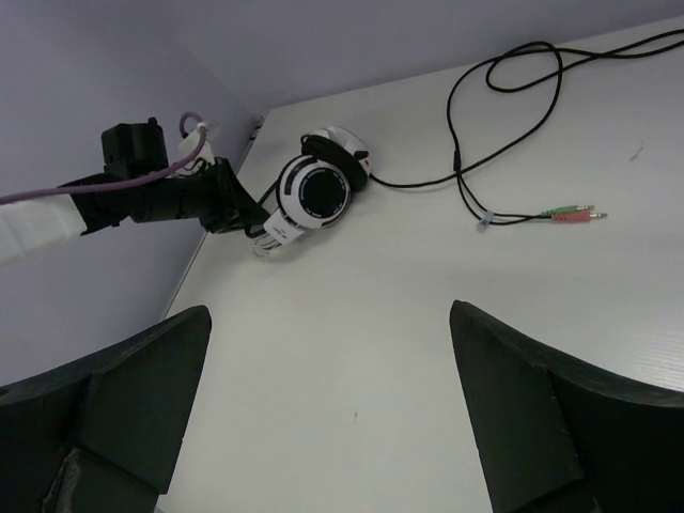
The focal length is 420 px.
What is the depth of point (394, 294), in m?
0.486
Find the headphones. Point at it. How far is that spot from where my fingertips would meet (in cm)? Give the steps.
Where the fingertips would meet: at (329, 314), depth ≈ 14.9 cm
Headphones: at (316, 184), depth ≈ 54.5 cm
Ahead = object depth − fingertip depth = 54.5 − 14.9 = 39.6 cm
Right of the fingertips ≈ -3.0 cm
Down from the fingertips ≈ -11.6 cm
Distance = √(ahead² + right² + down²) = √(39.6² + (-3.0)² + (-11.6)²) = 41.4 cm
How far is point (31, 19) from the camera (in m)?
0.609
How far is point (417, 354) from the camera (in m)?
0.435
